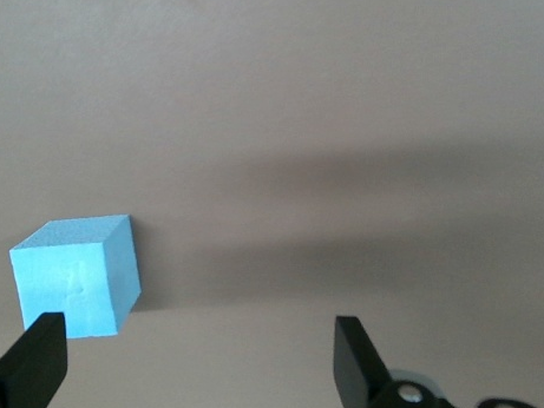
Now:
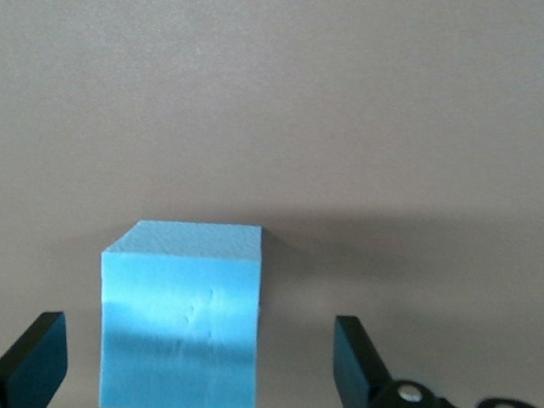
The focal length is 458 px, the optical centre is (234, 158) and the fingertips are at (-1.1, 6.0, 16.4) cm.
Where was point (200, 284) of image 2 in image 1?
[70, 266]
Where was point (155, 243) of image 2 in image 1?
[46, 238]
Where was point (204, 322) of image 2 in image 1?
[77, 296]
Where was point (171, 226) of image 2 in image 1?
[66, 223]
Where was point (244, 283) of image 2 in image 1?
[95, 262]
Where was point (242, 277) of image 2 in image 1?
[93, 258]
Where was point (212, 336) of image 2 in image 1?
[84, 306]
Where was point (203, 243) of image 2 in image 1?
[77, 234]
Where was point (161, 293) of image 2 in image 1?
[49, 276]
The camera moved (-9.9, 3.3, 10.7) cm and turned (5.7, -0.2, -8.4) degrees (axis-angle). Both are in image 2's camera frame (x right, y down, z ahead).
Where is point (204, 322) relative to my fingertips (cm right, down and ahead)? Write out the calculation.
In image 1: (77, 296)
Lens distortion: small
With the camera's turn undone = (77, 296) rotated by (-5.7, 0.2, 8.4) degrees = (51, 321)
Parallax in x = 51 − 204 = -153 px
Pixels from centre = 51 − 234 = -183 px
Depth = (focal length × move right − pixels from centre × move ahead) ÷ parallax = (458 × (-9.9) − (-183) × 10.7) ÷ (-153) = (-4534.2 − (-1958.1)) ÷ (-153) = -2576.1 ÷ (-153) = 16.8 cm
Right of the camera = (x − centre x) × depth ÷ focal length = (204 − 234) × 16.8 ÷ 458 = -1.1 cm
Down from the camera = (y − centre y) × depth ÷ focal length = (322 − 158) × 16.8 ÷ 458 = 6.0 cm
From the fingertips = (right, down, depth) − fingertips = (-1.1, 6.0, 16.8) − (-1.1, 6.0, 16.4) = (0.0, 0.0, 0.4) cm
Between the fingers? yes
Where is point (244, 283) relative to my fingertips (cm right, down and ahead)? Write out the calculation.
In image 1: (95, 262)
Lens distortion: small
With the camera's turn undone = (95, 262) rotated by (-5.7, 0.2, 8.4) degrees = (76, 289)
Parallax in x = 76 − 244 = -168 px
Pixels from centre = 76 − 234 = -158 px
Depth = (focal length × move right − pixels from centre × move ahead) ÷ parallax = (458 × (-9.9) − (-158) × 10.7) ÷ (-168) = (-4534.2 − (-1690.6)) ÷ (-168) = -2843.6 ÷ (-168) = 16.9 cm
Right of the camera = (x − centre x) × depth ÷ focal length = (244 − 234) × 16.9 ÷ 458 = 0.4 cm
Down from the camera = (y − centre y) × depth ÷ focal length = (283 − 158) × 16.9 ÷ 458 = 4.6 cm
From the fingertips = (right, down, depth) − fingertips = (0.4, 4.6, 16.9) − (-1.1, 6.0, 16.4) = (1.5, -1.4, 0.5) cm
Between the fingers? maybe
